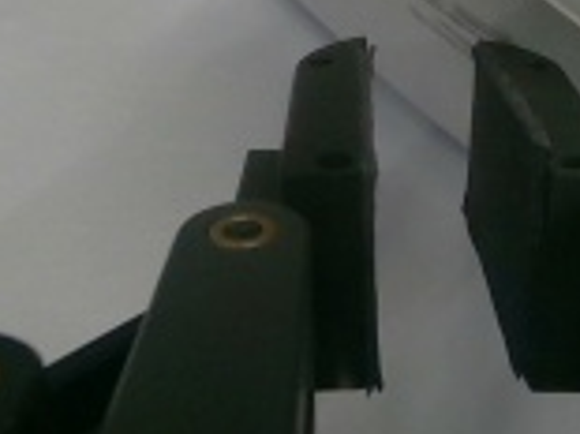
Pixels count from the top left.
camera range to the spot at (533, 121): 8.0 cm
lens-to-spot at (5, 207) distance: 13.4 cm
the spot at (529, 402) or the spot at (555, 117) in front: the spot at (555, 117)
viewer distance to the spot at (563, 293): 8.0 cm
depth to the spot at (432, 271): 13.5 cm
